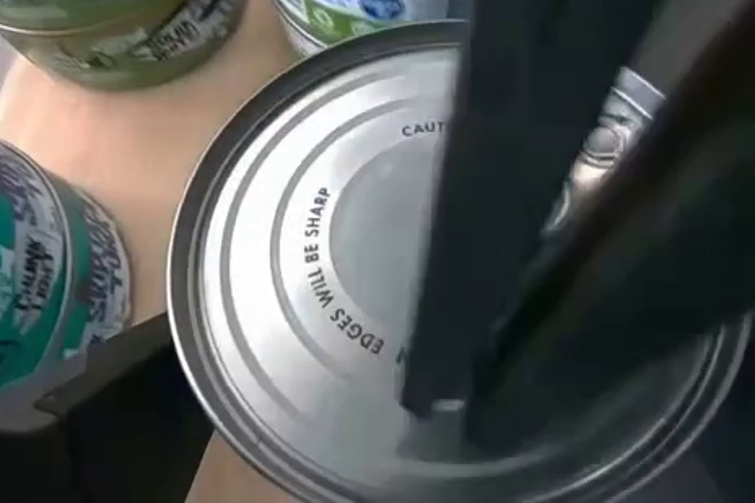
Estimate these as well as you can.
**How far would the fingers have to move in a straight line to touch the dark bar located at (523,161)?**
68 millimetres.

